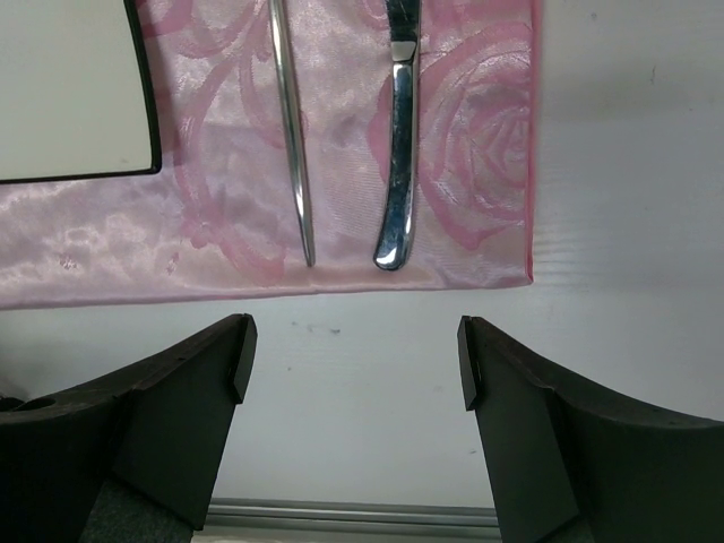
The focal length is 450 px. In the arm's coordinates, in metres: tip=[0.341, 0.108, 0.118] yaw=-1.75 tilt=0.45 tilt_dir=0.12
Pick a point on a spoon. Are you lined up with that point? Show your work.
Spoon: pixel (292, 136)
Where the gripper would land: (388, 226)
Offset right in the image ≈ -0.048 m
Offset up in the image ≈ 0.046 m
Image right, in the arm's axes = (cos(yaw), sin(yaw)) = (cos(-1.75), sin(-1.75)) = (-0.178, -0.984)
Image up, in the arm's axes = (-sin(yaw), cos(yaw)) = (0.984, -0.178)
Move = offset right × image right + offset up × image up = -0.048 × (-0.178, -0.984) + 0.046 × (0.984, -0.178) = (0.054, 0.039) m
New position = tip + move = (0.341, 0.108) + (0.054, 0.039) = (0.395, 0.147) m
Distance to move = √(0.054² + 0.039²) = 0.067 m
Lined up (within 0.02 m)? 0.067 ≥ 0.02, so no
